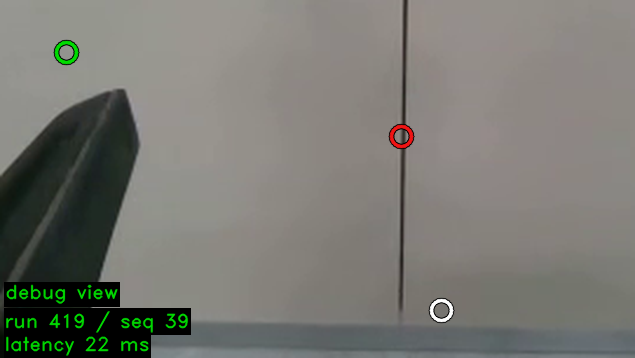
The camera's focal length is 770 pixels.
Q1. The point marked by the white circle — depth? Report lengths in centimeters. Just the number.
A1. 70.8

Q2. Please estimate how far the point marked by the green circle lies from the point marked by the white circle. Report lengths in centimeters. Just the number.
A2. 39.3

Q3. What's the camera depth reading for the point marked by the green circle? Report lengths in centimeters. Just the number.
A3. 53.3

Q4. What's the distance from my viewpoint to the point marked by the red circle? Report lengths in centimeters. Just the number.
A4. 56.9

